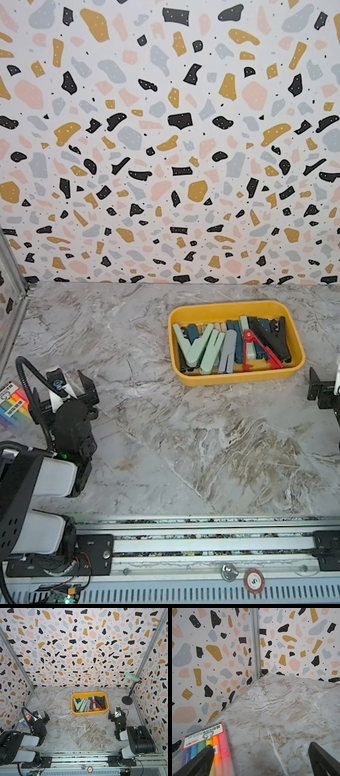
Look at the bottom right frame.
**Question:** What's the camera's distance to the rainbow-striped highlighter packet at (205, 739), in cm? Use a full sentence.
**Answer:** The camera sees the rainbow-striped highlighter packet at (205, 739) at a depth of 22.6 cm.

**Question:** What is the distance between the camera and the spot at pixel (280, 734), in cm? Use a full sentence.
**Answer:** Measured from the camera, the spot at pixel (280, 734) is 23.1 cm away.

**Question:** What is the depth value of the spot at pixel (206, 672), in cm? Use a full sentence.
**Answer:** Measured from the camera, the spot at pixel (206, 672) is 31.8 cm away.

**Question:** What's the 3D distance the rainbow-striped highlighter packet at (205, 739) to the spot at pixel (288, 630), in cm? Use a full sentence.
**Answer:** A straight line from the rainbow-striped highlighter packet at (205, 739) to the spot at pixel (288, 630) would be 47.9 cm long.

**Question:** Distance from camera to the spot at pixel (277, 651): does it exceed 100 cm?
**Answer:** No

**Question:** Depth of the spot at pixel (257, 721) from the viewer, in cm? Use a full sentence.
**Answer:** The distance between the lens and the spot at pixel (257, 721) is 27.4 cm.

